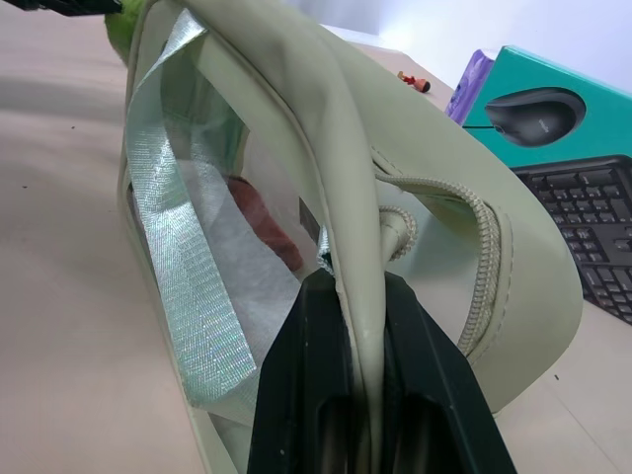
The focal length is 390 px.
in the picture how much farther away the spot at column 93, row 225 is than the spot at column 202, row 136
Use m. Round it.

0.07 meters, approximately.

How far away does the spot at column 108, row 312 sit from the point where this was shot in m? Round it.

Estimated at 0.21 meters.

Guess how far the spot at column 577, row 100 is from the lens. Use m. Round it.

Approximately 0.30 meters.

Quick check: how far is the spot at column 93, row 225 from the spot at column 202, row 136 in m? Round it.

Roughly 0.13 meters.

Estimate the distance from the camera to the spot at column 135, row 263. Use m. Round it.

Looks like 0.24 meters.

